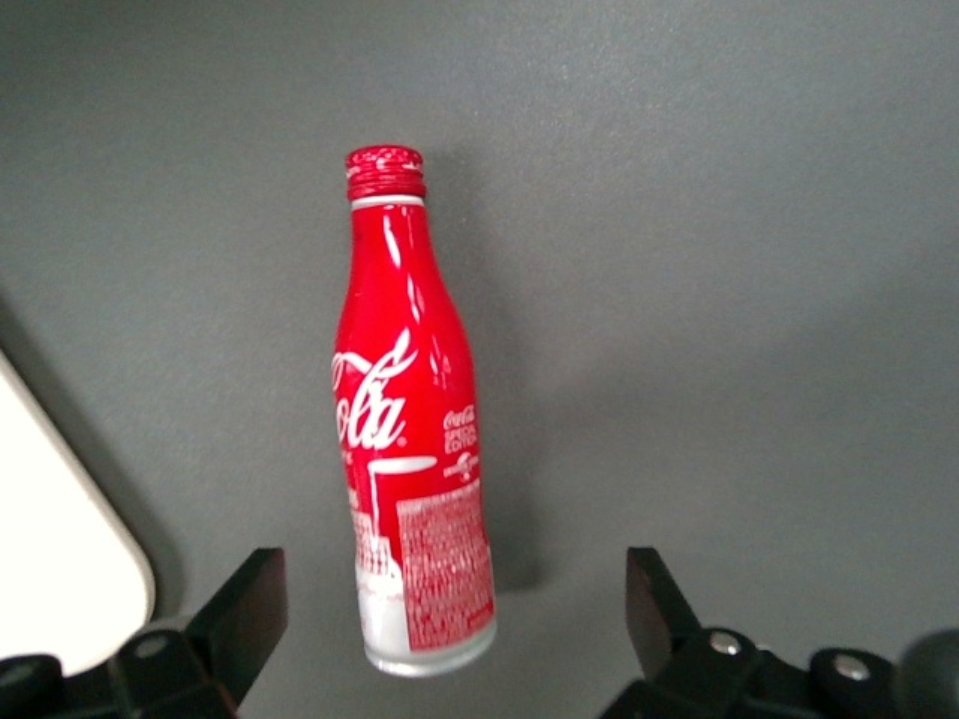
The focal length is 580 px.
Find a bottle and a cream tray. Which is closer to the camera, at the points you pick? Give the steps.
Bottle: at (406, 433), depth ≈ 19.3 cm
Cream tray: at (62, 554), depth ≈ 25.4 cm
Depths: 19.3 < 25.4
Closer: bottle
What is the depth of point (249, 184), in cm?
23.9
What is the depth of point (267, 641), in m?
0.129
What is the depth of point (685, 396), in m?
0.238
